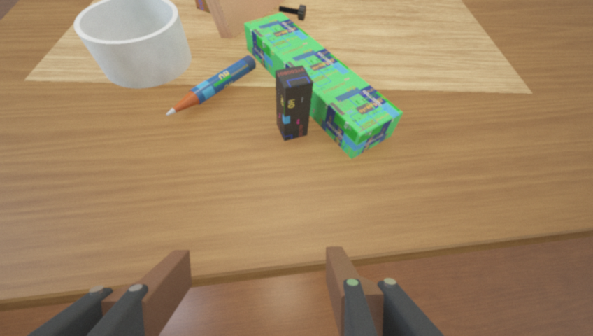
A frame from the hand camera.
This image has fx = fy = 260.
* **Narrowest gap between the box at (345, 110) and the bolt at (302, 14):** 4.7 cm
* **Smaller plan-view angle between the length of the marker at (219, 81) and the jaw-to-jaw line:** 49°
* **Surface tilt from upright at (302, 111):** 0°
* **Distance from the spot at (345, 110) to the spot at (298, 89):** 4.9 cm
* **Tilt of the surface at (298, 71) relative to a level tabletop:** 0°
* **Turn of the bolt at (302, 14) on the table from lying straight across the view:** 15°
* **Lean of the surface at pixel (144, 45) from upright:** 0°
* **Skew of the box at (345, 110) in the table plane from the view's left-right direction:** 56°
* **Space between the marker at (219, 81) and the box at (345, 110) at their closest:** 1.0 cm
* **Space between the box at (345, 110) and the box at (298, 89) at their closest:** 1.2 cm
